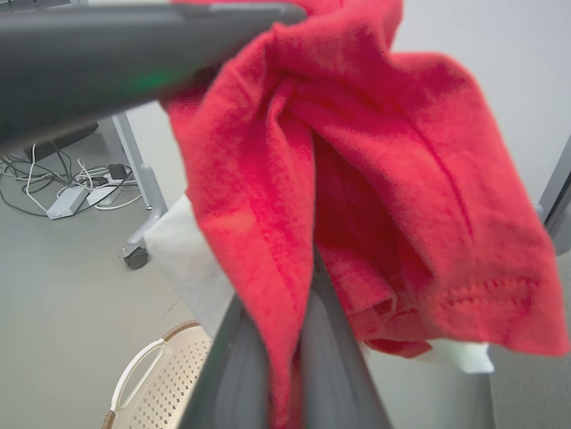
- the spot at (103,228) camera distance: 101.3cm
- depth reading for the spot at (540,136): 49.2cm
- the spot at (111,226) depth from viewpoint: 102.1cm
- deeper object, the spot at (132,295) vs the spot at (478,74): The spot at (132,295)
